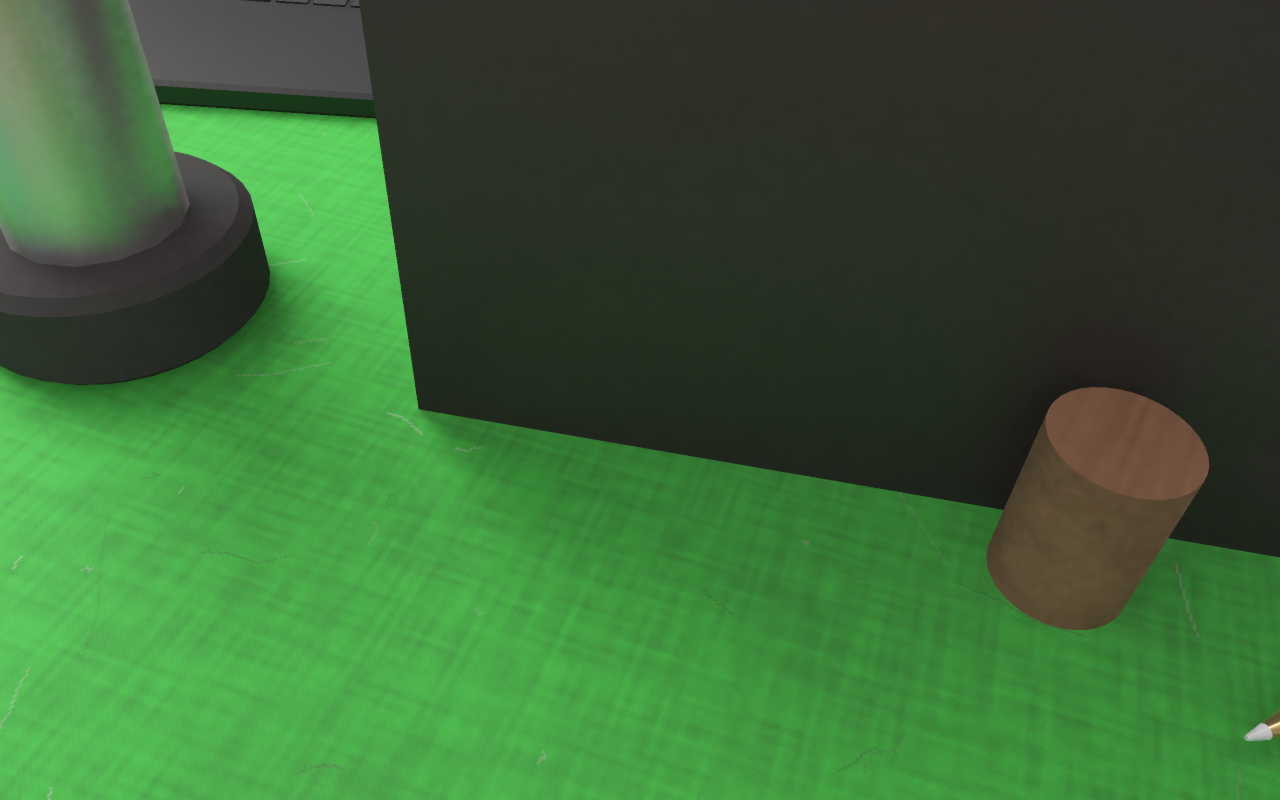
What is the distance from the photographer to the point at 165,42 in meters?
0.478

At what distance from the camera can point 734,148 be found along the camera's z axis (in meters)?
0.242

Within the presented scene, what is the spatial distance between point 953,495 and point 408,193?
0.180 m

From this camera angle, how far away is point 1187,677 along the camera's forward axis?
10.48 inches

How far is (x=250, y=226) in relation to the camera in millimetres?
341

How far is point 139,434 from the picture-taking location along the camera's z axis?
1.025ft

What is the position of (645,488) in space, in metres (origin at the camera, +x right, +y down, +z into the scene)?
(0.002, 0.026, 0.306)

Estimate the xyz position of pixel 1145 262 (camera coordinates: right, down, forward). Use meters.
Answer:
(0.120, -0.033, 0.242)

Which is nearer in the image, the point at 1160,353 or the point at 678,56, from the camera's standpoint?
the point at 678,56

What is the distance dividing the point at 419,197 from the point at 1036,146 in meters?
0.153

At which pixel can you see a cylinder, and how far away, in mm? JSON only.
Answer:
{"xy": [1094, 506], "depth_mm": 245}

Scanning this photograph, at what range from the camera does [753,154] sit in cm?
24.2

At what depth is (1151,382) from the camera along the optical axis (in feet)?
0.867

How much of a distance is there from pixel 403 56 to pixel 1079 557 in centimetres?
20.7

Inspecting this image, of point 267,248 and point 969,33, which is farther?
point 267,248

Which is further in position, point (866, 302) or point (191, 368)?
point (191, 368)

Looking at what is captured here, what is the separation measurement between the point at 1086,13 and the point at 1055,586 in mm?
142

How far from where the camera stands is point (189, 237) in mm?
328
